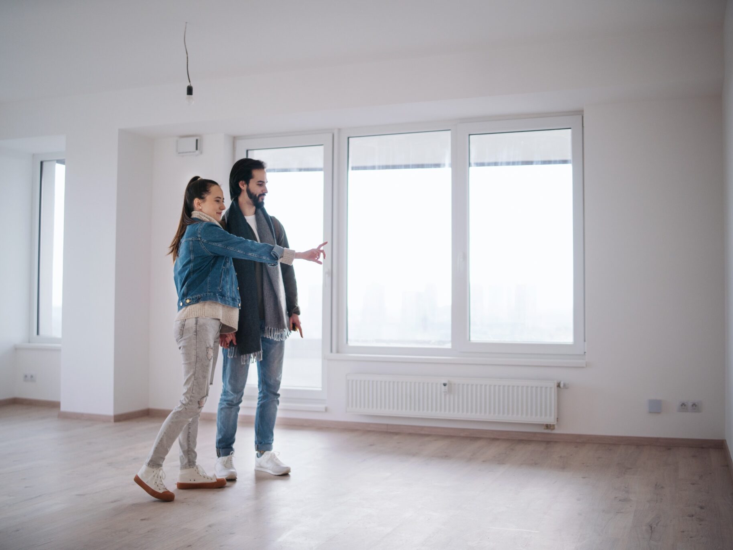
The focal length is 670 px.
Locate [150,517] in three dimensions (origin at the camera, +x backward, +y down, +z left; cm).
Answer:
(-282, 102, 90)

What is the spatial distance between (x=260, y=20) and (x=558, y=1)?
1.71 meters

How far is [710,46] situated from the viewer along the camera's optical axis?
3.95 metres

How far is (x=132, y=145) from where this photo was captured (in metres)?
5.52

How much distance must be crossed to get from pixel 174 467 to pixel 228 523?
104 centimetres

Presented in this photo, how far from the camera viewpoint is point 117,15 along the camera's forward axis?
392cm

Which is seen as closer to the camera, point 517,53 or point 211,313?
point 211,313

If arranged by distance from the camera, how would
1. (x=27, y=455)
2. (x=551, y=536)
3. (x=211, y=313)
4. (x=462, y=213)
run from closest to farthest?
(x=551, y=536) < (x=211, y=313) < (x=27, y=455) < (x=462, y=213)

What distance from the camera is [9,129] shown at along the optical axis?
5.87m

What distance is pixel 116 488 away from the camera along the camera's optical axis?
329 centimetres

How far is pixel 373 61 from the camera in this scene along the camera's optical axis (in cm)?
468

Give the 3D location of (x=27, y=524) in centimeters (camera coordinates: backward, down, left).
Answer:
(-275, 102, 138)

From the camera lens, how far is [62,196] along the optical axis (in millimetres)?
6475

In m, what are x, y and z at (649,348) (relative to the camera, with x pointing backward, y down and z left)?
(-4.29, 0.47, -1.83)

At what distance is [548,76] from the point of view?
14.0 feet

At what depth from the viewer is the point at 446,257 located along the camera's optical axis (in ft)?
16.3

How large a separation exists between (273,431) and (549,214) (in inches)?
95.8

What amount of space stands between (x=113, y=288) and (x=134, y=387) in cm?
84

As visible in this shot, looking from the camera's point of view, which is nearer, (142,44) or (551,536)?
(551,536)

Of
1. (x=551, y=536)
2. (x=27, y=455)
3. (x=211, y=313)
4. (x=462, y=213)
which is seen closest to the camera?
(x=551, y=536)

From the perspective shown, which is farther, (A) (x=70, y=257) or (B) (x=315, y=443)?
(A) (x=70, y=257)

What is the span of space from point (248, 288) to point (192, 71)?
7.52 feet

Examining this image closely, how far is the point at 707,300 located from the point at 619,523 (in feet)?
6.68
